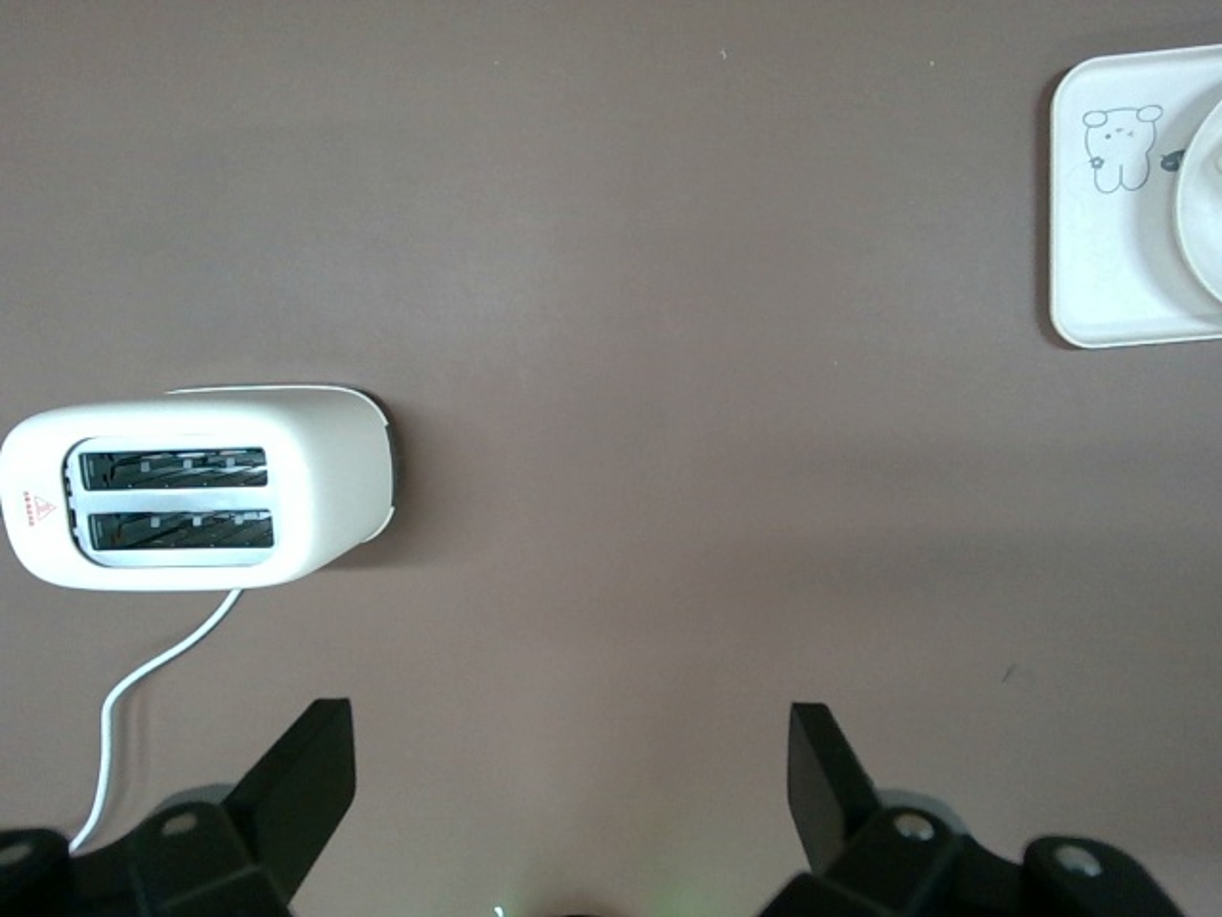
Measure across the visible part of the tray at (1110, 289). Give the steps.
Physical span ≈ 22.1 cm
Opposite edges: (1135, 54), (1135, 344)
Apparent span = 344 - 54 = 290 px
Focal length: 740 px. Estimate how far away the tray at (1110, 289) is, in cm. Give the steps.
Depth = focal length · physical span / apparent span = 740 · 22.1 / 290 = 56.4 cm
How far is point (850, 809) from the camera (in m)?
0.11
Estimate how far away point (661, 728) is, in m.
0.66
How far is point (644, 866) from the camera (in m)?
0.68
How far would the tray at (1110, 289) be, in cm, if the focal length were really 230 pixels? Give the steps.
Depth = focal length · physical span / apparent span = 230 · 22.1 / 290 = 17.5 cm
